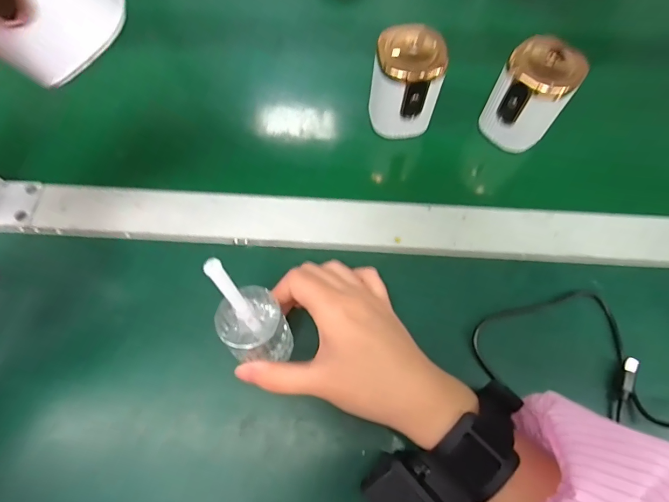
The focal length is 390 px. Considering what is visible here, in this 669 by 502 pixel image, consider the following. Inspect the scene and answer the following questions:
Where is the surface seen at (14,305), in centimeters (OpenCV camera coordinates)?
(-24.3, 4.2, 29.9)

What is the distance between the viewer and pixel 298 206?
0.33m

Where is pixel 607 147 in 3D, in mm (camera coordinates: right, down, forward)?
(394, -149, 569)

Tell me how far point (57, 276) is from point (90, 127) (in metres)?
0.18

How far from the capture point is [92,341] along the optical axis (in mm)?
297

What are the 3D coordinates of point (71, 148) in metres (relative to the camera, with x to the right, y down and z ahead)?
(-0.265, -0.103, 0.397)

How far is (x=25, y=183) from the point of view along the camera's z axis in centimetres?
32.9

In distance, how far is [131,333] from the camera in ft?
0.98

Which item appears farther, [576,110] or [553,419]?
[576,110]

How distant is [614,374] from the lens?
279mm

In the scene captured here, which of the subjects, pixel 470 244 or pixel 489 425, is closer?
pixel 489 425

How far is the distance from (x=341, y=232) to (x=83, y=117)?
1.006ft

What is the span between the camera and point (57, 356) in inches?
11.48

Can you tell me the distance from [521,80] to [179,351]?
1.091 feet

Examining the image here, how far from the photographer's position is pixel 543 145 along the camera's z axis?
62.6cm

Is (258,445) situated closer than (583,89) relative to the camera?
Yes

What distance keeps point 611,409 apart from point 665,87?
46.9 centimetres

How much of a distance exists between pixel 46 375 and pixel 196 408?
0.385ft

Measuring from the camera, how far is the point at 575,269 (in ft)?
1.03

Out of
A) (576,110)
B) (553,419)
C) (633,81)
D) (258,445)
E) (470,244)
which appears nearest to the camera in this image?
(553,419)

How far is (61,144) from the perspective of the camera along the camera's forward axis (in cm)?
38.9

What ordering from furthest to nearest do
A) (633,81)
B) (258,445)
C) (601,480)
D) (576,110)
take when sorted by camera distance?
1. (576,110)
2. (633,81)
3. (258,445)
4. (601,480)

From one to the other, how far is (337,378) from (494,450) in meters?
0.09
